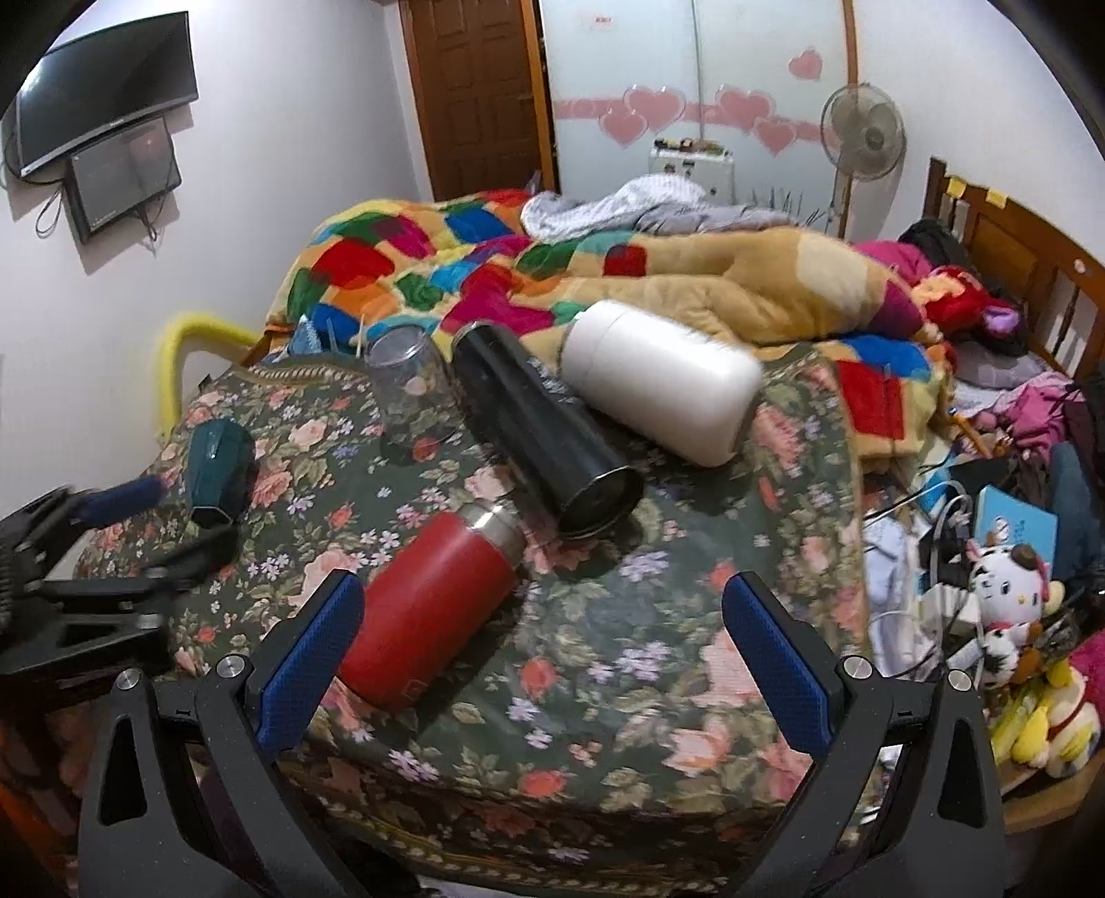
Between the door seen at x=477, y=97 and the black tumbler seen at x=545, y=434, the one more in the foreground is the black tumbler.
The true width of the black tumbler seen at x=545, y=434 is 2.1 inches.
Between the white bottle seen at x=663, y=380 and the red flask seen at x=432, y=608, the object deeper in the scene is the white bottle.
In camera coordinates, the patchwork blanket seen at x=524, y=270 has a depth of 29.7 inches.
